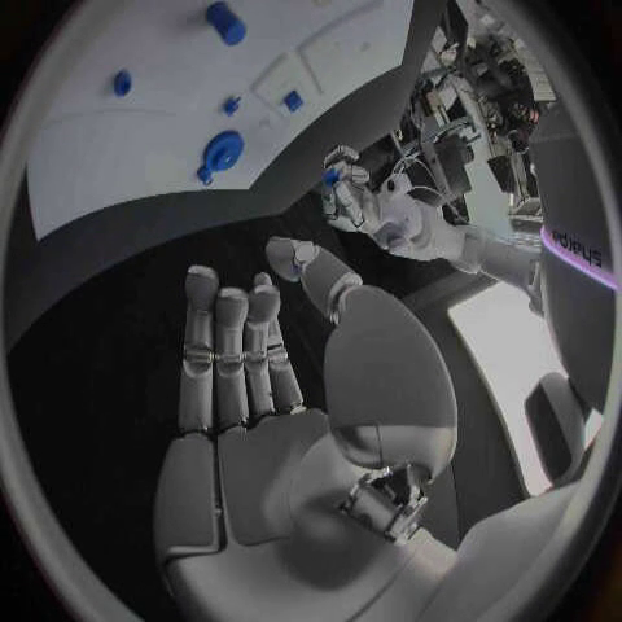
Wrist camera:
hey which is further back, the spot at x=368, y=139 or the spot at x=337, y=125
spot at x=368, y=139
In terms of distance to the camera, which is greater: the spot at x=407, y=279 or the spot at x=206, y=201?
spot at x=407, y=279
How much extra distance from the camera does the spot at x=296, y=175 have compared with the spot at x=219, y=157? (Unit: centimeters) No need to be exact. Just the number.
29
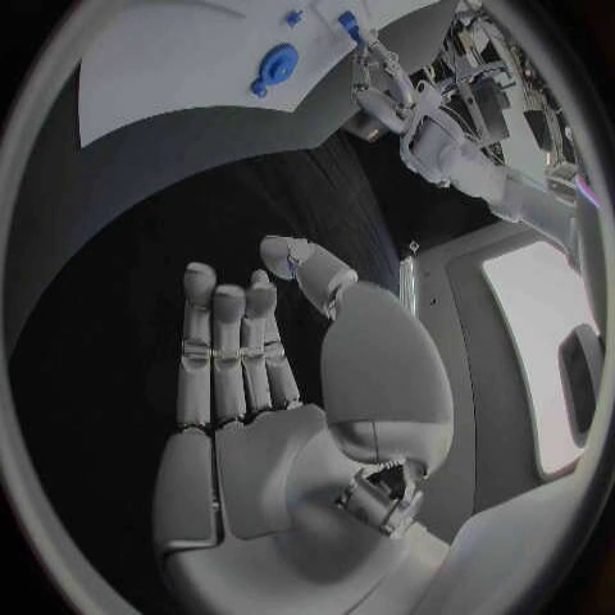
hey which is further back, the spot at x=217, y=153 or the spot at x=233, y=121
spot at x=217, y=153
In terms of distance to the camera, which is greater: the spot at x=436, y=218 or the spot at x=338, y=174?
spot at x=436, y=218
